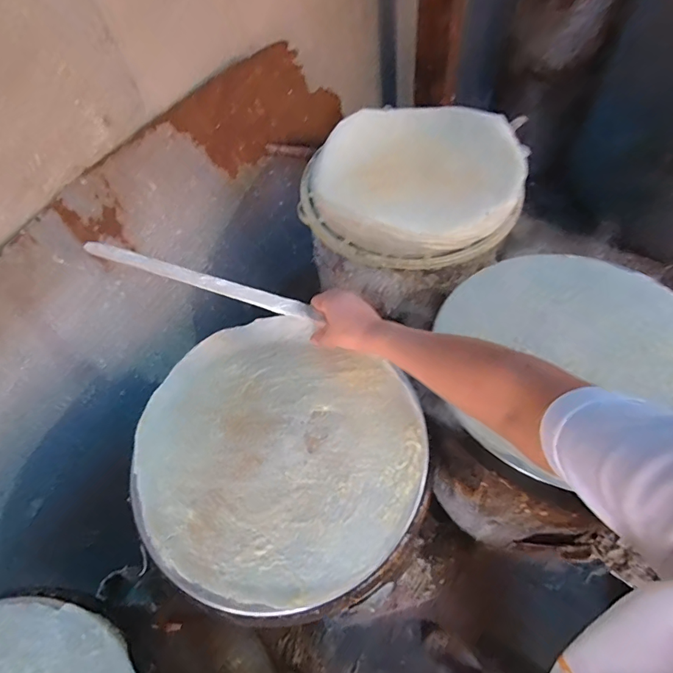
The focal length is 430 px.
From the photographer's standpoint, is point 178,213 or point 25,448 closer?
point 25,448

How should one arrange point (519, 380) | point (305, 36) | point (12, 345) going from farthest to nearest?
point (305, 36) > point (12, 345) > point (519, 380)

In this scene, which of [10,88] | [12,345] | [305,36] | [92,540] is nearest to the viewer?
[10,88]

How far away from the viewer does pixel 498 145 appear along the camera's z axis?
0.795m

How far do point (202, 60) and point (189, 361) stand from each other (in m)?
0.593

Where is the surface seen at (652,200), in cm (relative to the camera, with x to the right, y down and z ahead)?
(117.4, -50.4, 161.3)

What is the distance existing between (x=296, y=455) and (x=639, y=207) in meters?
1.761

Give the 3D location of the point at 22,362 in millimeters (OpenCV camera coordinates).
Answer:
(-503, 42, 697)

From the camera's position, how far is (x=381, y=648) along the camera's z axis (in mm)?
1149

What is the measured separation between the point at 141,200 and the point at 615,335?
81.4cm

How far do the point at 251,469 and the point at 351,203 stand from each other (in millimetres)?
475

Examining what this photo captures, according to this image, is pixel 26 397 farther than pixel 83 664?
Yes

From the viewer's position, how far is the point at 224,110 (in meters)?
0.863

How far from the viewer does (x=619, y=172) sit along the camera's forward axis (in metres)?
1.713

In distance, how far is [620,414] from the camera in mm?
281

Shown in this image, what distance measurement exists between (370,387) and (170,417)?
272 millimetres

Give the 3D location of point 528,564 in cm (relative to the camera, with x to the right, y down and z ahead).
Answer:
(53.1, 63.1, 120.3)

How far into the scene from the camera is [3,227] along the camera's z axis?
64.0 centimetres

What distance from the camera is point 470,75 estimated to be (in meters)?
1.798

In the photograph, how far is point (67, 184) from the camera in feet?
2.282

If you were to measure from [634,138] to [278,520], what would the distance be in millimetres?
1893

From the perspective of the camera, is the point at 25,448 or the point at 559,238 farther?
the point at 559,238

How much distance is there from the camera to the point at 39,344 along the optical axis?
71.6 cm
